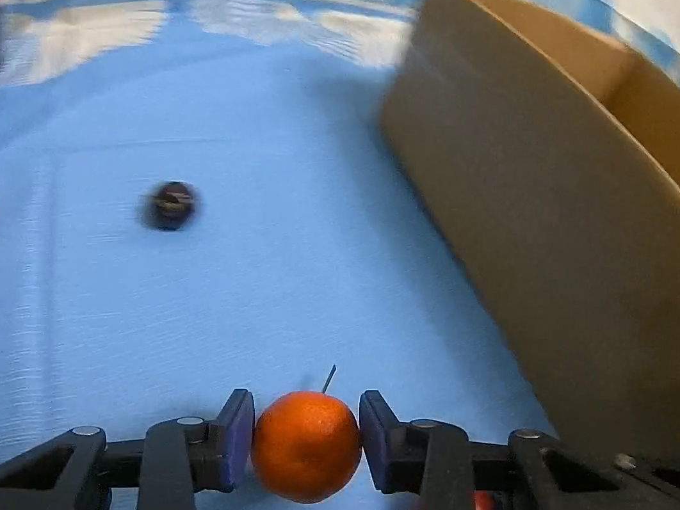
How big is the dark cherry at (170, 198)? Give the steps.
True size ≈ 2.6 cm
Opposite edges: (170, 181), (170, 230)
Apparent size = 230 − 181 = 49 px
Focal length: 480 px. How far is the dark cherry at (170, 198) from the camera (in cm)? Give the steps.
Distance = focal length × true size / apparent size = 480 × 2.6 / 49 = 25.5 cm
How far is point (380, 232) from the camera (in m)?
0.29
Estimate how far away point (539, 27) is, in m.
0.33
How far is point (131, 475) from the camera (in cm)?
9.0
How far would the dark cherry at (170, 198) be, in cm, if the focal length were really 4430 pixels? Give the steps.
Distance = focal length × true size / apparent size = 4430 × 2.6 / 49 = 235.1 cm
